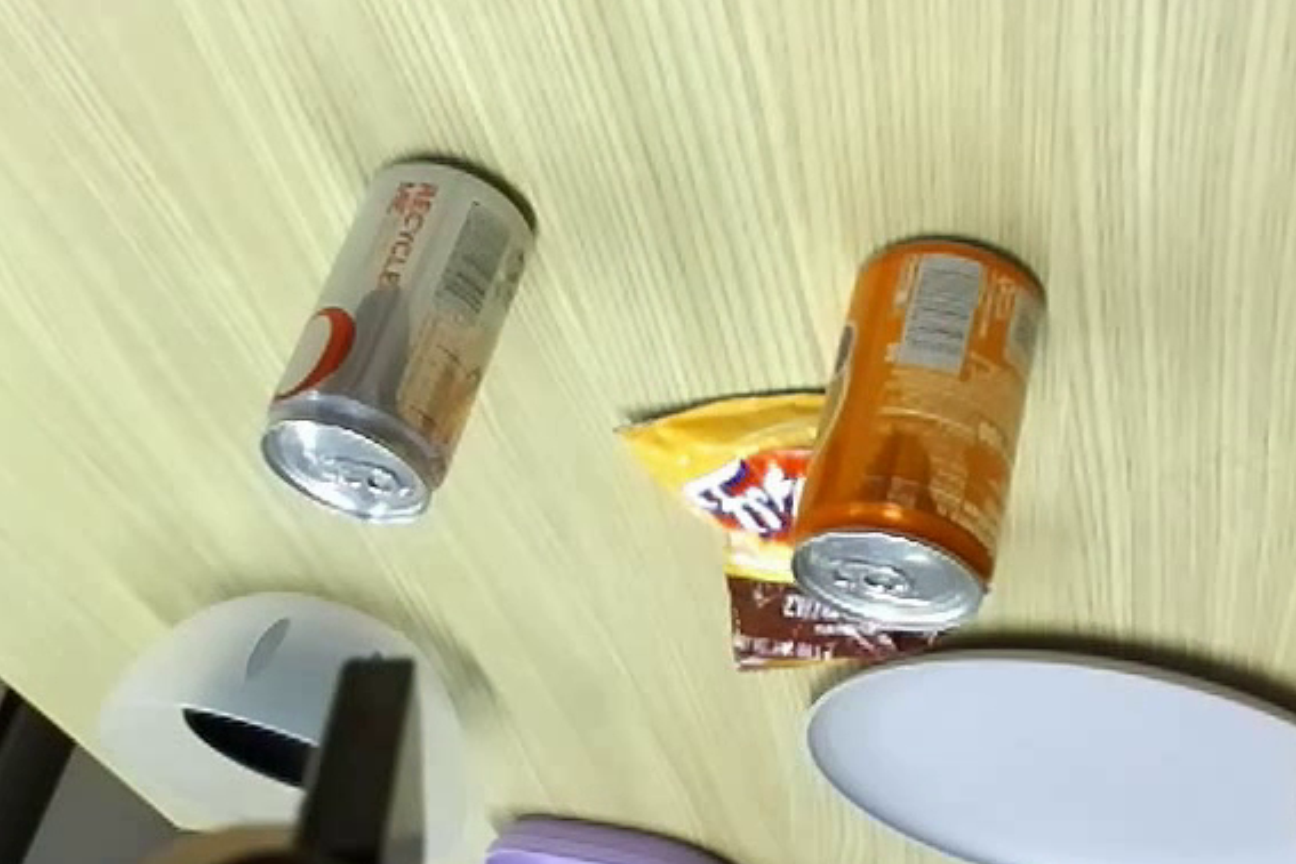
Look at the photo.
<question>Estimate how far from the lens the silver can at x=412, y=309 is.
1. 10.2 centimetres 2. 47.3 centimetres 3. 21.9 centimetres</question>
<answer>2</answer>
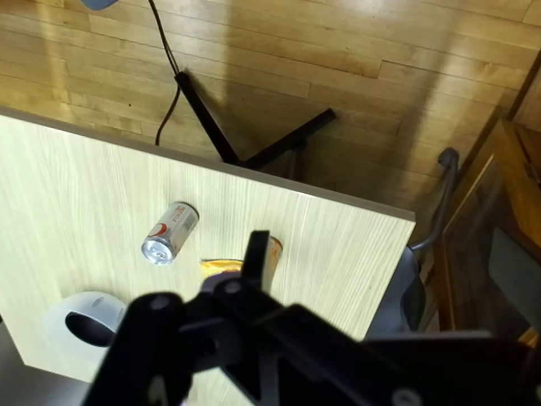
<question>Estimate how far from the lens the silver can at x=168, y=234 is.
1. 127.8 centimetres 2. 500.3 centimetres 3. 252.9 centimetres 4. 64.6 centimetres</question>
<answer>4</answer>
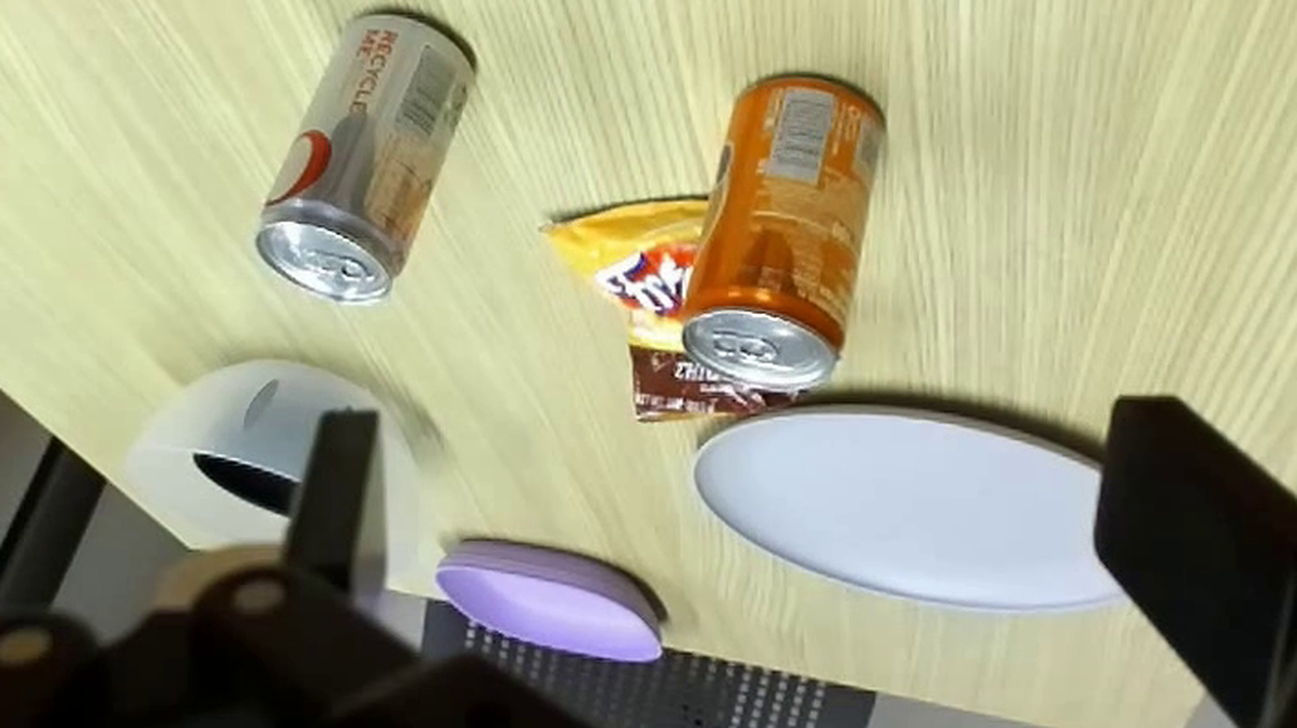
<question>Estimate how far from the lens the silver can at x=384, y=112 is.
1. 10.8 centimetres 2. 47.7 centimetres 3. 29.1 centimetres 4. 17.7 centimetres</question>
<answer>2</answer>
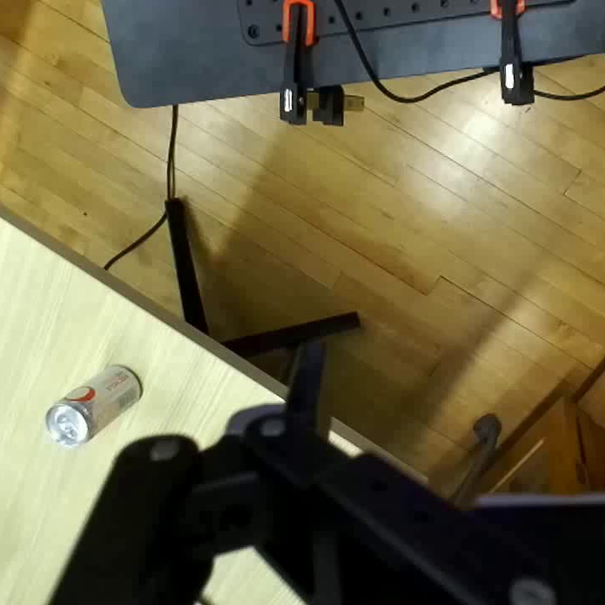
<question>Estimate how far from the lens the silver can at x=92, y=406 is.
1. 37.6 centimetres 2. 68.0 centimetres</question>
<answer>2</answer>
